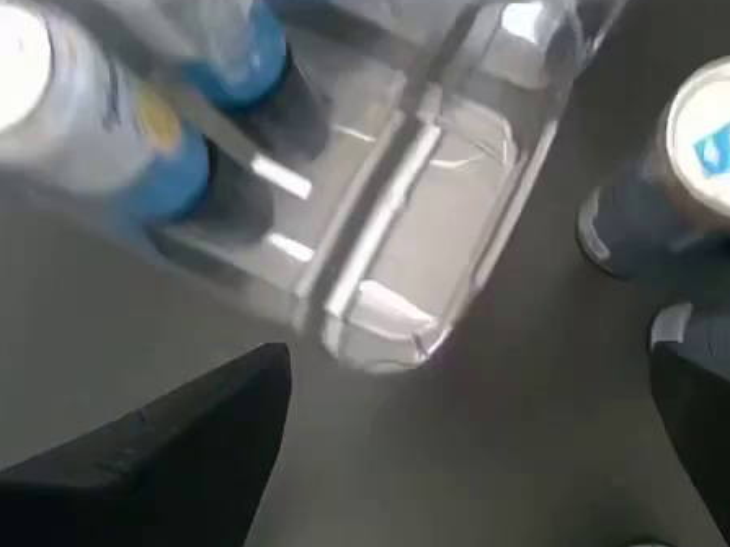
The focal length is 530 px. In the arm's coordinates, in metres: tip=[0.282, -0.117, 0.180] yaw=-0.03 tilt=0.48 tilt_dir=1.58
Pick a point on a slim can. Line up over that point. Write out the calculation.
Slim can: pixel (33, 98)
Where the gripper would land: (448, 356)
Offset right in the image ≈ -0.158 m
Offset up in the image ≈ 0.098 m
Image right, in the arm's axes = (cos(yaw), sin(yaw)) = (cos(-0.03), sin(-0.03)) = (1.000, -0.030)
Image up, in the arm's axes = (-sin(yaw), cos(yaw)) = (0.030, 1.000)
Move = offset right · image right + offset up · image up = -0.158 · (1.000, -0.030) + 0.098 · (0.030, 1.000) = (-0.155, 0.103) m
Goal = tip + move = (0.282, -0.117) + (-0.155, 0.103) = (0.127, -0.014) m
Length of the move = √((-0.155)² + 0.103²) = 0.186 m
Lined up already (within 0.02 m)? 0.186 ≥ 0.02, so no
